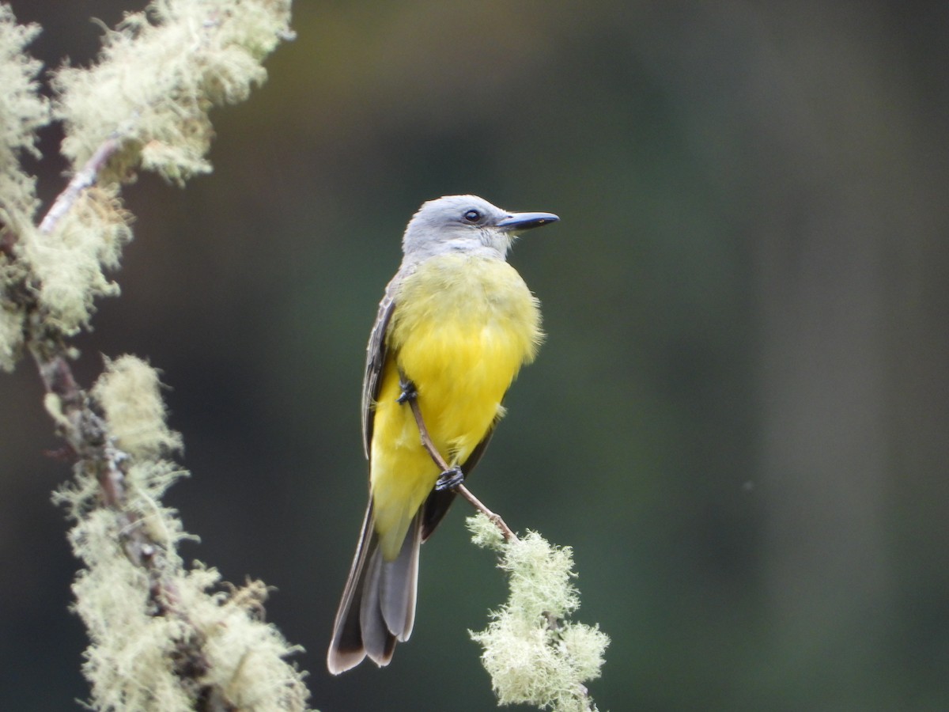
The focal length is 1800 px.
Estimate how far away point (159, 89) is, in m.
0.537
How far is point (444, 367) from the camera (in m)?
0.673
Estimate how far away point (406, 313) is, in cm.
67.5
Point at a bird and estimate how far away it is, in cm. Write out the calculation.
Pixel: (451, 389)
Edge pixels: (353, 666), (485, 203)
Size in pixels = sqrt((485 - 353)^2 + (666 - 203)^2) = 481 px
True size: about 18.5 cm
Depth = focal length * true size / size in pixels = 1800 * 18.5 / 481 = 69.2 cm
